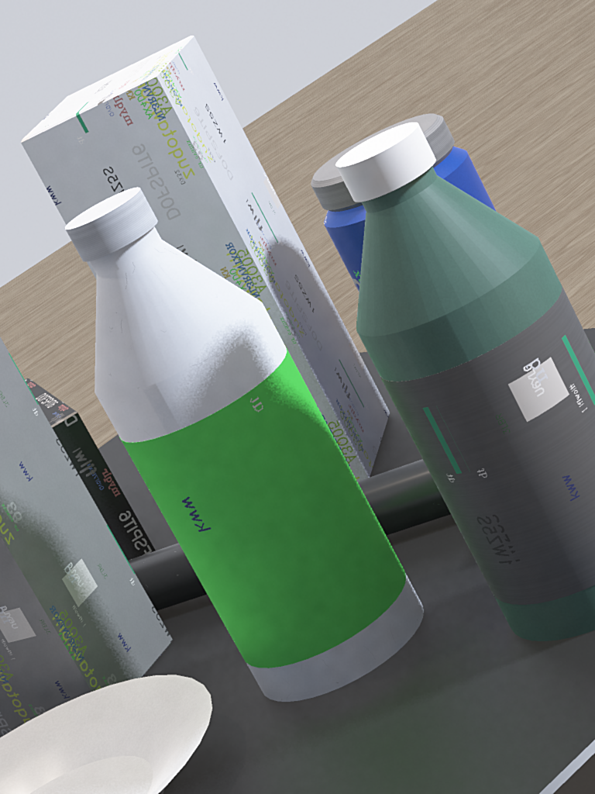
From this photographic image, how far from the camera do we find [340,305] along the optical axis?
12.986ft

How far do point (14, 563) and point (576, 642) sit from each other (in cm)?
23.5

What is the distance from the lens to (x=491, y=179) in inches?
168.49

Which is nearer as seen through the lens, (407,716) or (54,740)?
(407,716)

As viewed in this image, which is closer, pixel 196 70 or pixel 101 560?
pixel 101 560

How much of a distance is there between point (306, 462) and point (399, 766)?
11.9 centimetres

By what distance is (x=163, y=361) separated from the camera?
0.751m

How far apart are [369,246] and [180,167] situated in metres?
0.235

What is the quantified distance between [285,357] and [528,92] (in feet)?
13.671

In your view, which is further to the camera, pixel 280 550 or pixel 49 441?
pixel 49 441

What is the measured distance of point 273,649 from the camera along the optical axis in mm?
784

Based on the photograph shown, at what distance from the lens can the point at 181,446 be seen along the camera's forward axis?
75.8 cm

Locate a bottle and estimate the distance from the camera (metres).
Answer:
[240,461], 0.759 metres

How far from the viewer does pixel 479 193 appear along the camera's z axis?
92.7cm

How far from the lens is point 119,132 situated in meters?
0.930

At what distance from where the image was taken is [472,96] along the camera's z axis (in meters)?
5.127

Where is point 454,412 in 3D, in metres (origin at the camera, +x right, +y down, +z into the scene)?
(0.051, 0.005, 0.707)

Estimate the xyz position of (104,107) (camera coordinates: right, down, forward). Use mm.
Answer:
(-82, -123, 927)
